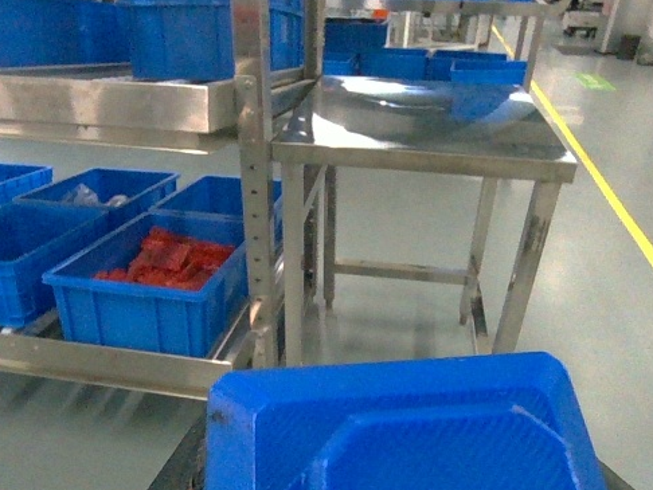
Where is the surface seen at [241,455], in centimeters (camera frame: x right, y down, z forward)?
(-1.0, 2.5, 6.1)

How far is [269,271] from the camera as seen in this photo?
43.91 inches

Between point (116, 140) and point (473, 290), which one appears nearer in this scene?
point (116, 140)

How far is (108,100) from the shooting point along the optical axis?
85.3 cm

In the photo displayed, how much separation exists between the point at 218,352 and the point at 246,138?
449mm

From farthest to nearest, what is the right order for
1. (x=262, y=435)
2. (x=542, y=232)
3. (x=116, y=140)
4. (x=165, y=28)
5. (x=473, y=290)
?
(x=473, y=290), (x=165, y=28), (x=542, y=232), (x=116, y=140), (x=262, y=435)

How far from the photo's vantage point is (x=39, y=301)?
4.032ft

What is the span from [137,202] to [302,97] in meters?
0.625

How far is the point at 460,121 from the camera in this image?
1174 mm

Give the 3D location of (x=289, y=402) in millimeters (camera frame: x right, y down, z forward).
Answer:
(-4, 18, 63)

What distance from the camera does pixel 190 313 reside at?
1.059 meters

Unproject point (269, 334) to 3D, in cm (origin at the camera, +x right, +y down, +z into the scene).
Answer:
(-12.9, 20.4, 121.2)

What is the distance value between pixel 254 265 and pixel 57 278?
0.394m

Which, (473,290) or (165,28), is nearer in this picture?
(165,28)

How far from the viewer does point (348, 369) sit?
0.068m

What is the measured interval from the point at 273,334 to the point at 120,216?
660 mm

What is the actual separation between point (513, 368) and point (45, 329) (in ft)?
4.415

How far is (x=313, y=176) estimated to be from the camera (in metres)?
1.254

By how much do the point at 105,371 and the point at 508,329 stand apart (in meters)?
0.859

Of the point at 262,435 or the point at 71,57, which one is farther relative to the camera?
the point at 71,57

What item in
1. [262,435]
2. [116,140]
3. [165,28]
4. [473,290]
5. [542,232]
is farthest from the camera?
[473,290]

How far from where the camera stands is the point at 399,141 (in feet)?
3.411

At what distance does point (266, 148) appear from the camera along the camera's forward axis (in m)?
0.987
